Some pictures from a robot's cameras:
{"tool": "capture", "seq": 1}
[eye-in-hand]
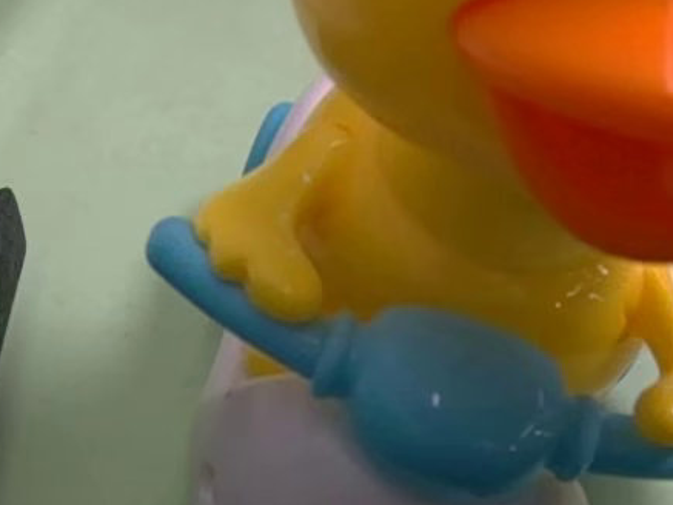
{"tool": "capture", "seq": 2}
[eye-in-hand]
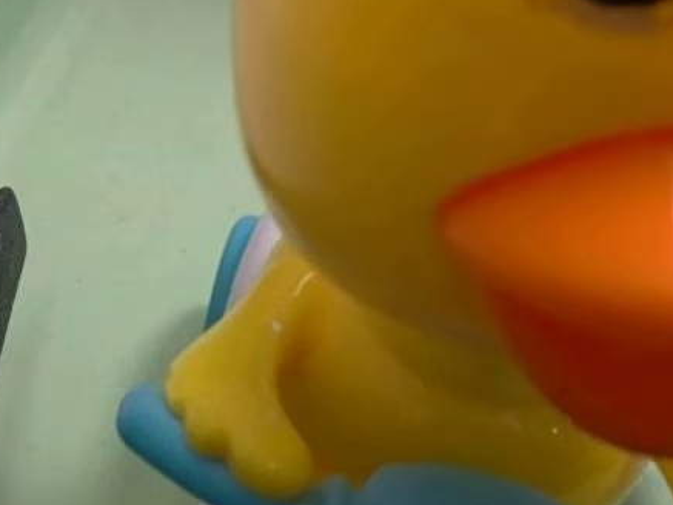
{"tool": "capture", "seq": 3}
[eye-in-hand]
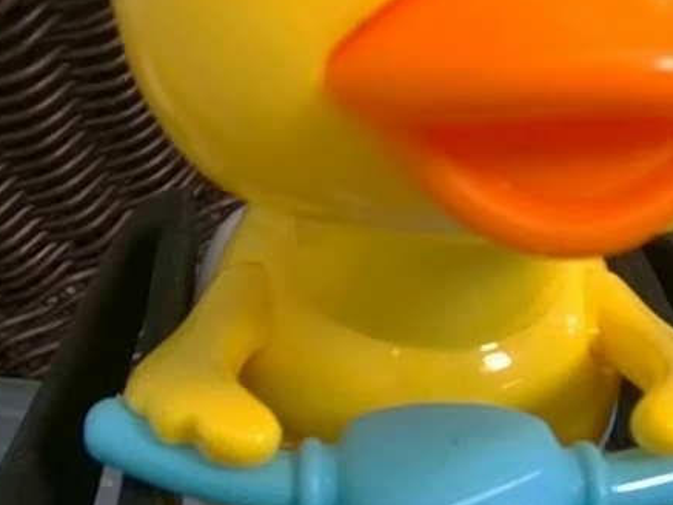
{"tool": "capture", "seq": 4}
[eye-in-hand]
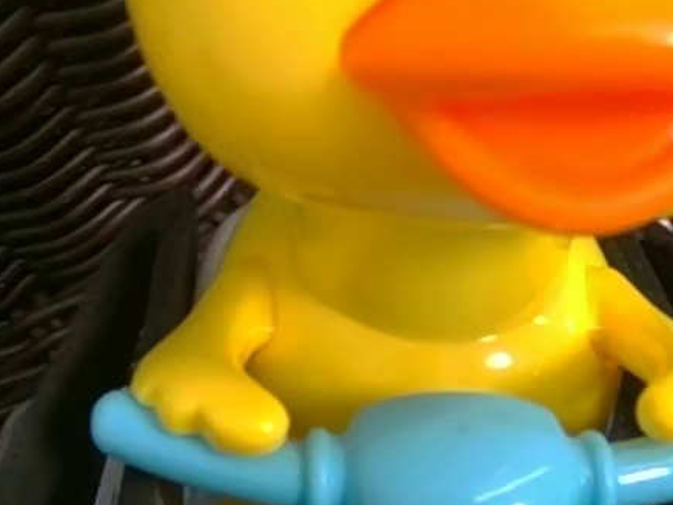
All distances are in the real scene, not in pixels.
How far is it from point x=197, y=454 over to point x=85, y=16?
around 8.1 cm
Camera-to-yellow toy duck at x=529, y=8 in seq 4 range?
around 6.2 cm
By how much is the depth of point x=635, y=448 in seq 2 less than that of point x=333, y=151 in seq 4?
2.5 cm
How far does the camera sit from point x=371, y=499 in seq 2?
around 7.4 cm
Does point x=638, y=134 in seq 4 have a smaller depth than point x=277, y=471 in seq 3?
yes
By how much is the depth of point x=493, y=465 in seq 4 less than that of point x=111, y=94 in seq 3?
15.4 cm
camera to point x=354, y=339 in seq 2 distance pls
around 8.4 cm
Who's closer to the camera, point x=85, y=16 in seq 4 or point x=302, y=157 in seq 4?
point x=302, y=157 in seq 4
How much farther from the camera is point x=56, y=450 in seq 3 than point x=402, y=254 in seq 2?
4.6 cm
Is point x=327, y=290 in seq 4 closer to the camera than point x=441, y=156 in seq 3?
no
